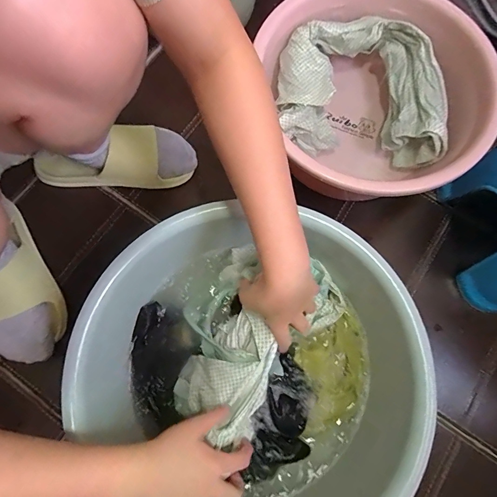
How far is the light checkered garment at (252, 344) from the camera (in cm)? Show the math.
Edges: (329, 273), (207, 439)
True size ≈ 26.9 cm
Apparent size = sqrt((329 - 207)^2 + (439 - 273)^2) = 206 px
Focal length ≈ 340 px
Depth = focal length * true size / apparent size = 340 * 26.9 / 206 = 44.4 cm
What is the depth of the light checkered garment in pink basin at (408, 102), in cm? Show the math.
Edges: (276, 99), (447, 99)
True size ≈ 25.9 cm
Apparent size = 447 - 276 = 171 px
Depth = focal length * true size / apparent size = 340 * 25.9 / 171 = 51.5 cm
